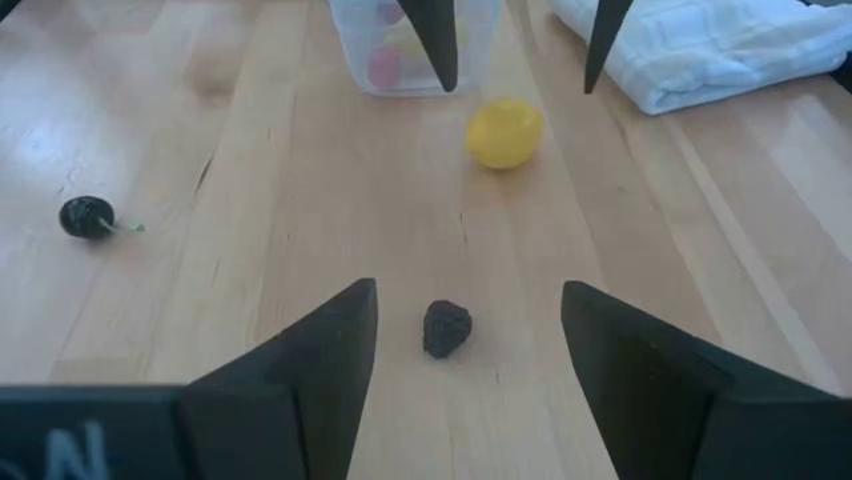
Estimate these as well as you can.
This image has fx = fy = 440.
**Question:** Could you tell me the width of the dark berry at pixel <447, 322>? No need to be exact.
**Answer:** 0.02 metres

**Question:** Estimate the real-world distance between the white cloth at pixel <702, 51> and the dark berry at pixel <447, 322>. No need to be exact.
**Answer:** 0.27 metres

